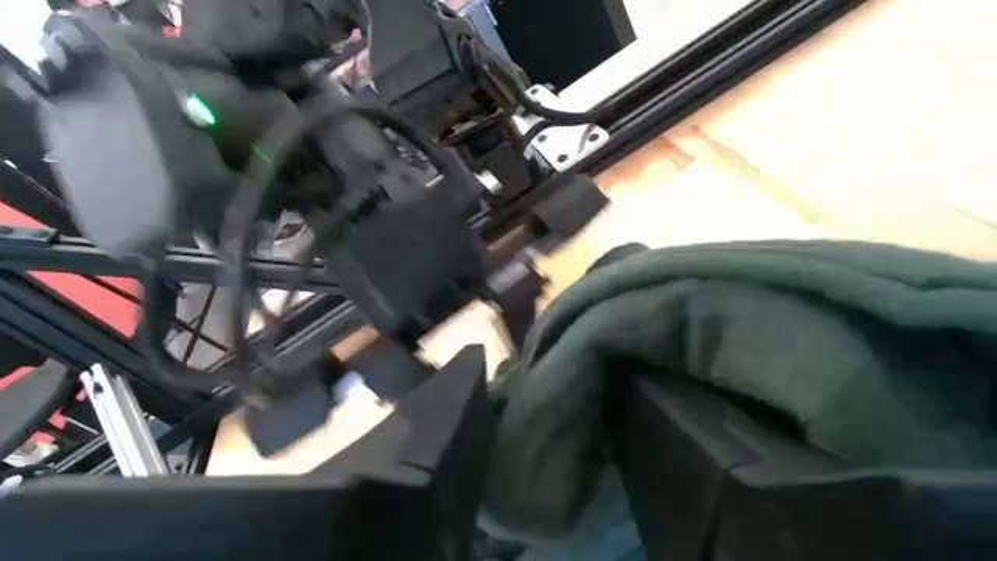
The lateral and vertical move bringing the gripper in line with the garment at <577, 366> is 0.3cm right and 1.1cm up.
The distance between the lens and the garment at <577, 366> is 8.8cm.
